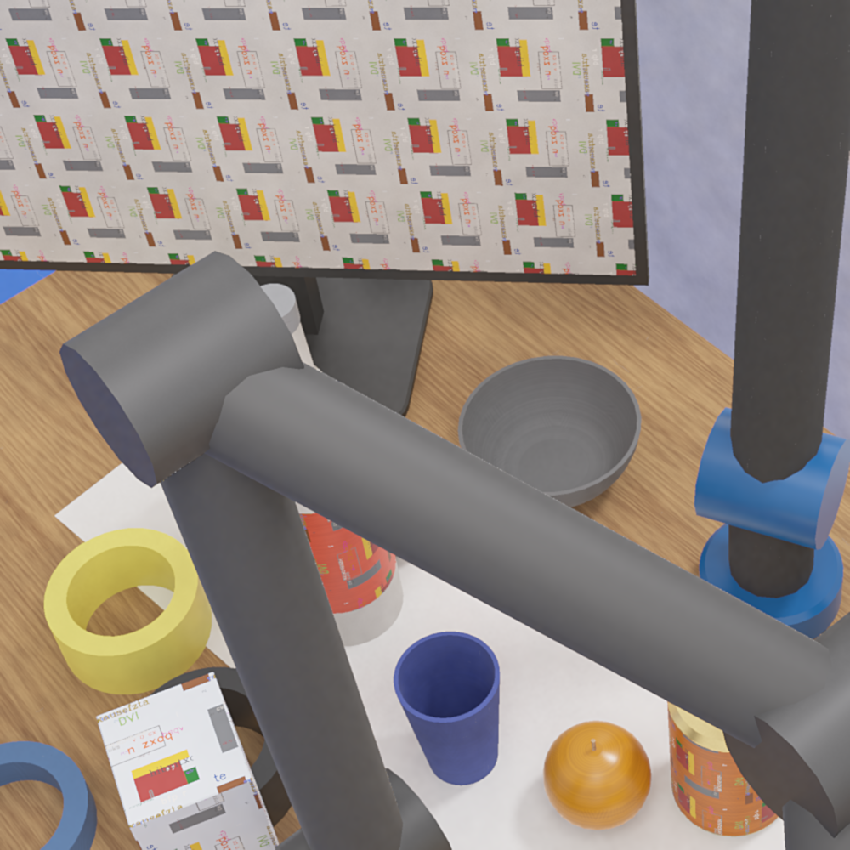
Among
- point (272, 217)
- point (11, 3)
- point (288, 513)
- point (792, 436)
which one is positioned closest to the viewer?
point (288, 513)

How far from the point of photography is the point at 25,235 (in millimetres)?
1424

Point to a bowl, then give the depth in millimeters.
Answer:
[554,425], 1389 millimeters

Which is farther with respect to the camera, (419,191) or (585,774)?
(419,191)

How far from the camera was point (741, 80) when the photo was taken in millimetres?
1723

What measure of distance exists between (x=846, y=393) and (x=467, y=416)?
2.147 ft

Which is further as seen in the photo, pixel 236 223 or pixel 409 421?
pixel 236 223

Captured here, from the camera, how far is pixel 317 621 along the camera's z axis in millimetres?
841

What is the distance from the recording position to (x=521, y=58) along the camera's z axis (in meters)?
1.219

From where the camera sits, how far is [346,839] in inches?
37.26

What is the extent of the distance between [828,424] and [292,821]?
3.015 ft

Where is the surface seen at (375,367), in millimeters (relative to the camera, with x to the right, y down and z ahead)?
(-38, -44, 1444)

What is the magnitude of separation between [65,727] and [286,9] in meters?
0.502

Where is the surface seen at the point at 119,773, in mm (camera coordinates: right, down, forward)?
(-166, 190, 1027)

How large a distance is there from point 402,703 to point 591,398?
32.6 cm

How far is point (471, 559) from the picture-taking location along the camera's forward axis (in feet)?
2.414

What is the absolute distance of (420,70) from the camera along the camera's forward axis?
4.068ft

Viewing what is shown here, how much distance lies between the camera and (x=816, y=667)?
0.752m
